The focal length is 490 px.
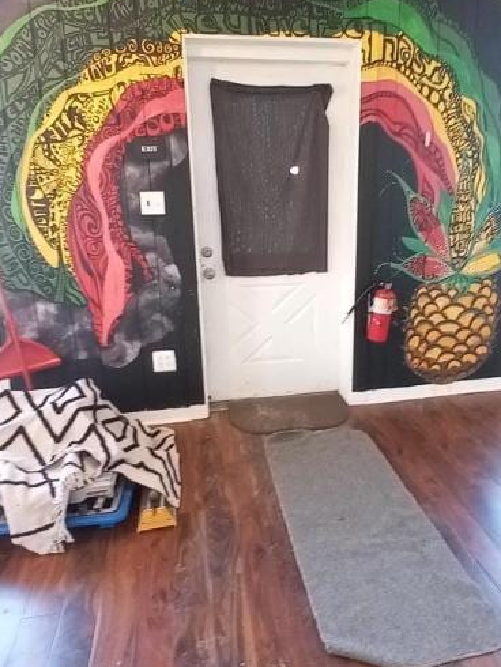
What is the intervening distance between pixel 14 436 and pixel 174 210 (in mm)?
1338

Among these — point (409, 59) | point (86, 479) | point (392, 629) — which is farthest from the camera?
point (409, 59)

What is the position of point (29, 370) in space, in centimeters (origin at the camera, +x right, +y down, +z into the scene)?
(-111, 19, 259)

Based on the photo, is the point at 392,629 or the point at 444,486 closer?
the point at 392,629

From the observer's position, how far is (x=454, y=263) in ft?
9.56

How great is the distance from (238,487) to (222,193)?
5.21 ft

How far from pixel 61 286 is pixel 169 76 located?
1208 millimetres

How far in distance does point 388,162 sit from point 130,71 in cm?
143

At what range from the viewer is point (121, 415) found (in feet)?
8.07

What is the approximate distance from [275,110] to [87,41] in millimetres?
970

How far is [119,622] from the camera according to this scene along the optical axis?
165cm

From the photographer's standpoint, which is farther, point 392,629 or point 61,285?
point 61,285

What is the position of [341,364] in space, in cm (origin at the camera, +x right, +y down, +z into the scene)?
(61, 20, 320)

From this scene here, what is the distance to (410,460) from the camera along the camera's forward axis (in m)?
2.44

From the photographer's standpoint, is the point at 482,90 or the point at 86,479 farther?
the point at 482,90

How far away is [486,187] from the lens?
2.81m

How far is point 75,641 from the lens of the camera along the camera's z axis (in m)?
1.60

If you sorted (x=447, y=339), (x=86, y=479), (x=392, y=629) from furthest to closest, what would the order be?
(x=447, y=339)
(x=86, y=479)
(x=392, y=629)

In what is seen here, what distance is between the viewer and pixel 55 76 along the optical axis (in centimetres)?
245

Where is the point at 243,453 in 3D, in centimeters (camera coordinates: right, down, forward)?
(-3, 64, 260)

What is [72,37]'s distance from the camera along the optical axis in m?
2.41

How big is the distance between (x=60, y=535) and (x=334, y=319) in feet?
6.35

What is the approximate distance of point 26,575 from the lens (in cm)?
191
